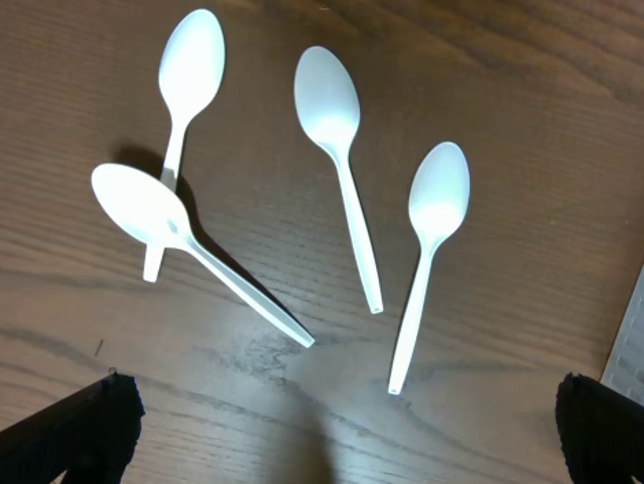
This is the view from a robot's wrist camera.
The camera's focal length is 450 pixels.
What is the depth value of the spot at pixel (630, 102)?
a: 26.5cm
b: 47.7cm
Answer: a
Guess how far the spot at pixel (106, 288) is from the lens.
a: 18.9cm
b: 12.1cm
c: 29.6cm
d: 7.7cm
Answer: c
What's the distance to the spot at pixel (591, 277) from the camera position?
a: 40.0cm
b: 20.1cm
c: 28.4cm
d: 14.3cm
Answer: c
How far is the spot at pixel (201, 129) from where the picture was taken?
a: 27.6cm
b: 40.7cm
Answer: a
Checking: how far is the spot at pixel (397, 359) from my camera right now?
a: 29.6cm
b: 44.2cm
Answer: a
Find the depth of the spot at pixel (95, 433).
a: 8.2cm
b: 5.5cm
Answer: a
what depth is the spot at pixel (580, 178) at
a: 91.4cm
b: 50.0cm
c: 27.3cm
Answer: c
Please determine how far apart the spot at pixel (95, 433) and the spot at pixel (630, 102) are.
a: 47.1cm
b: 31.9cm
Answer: b
